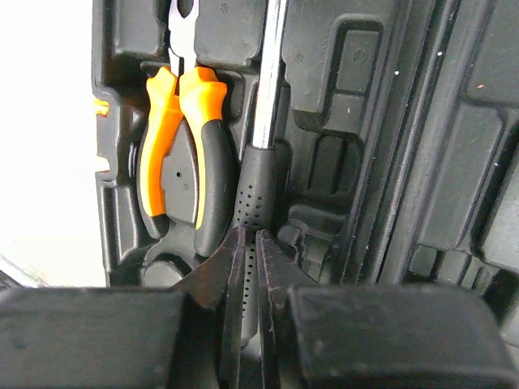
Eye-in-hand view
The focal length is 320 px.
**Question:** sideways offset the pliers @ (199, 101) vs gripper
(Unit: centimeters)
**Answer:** 2.3 centimeters left.

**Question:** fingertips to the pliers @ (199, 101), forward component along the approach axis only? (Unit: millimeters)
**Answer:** 44 millimeters.

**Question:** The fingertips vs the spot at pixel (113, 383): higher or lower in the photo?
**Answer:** Higher.

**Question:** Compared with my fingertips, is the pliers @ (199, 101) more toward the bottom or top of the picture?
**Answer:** Top.

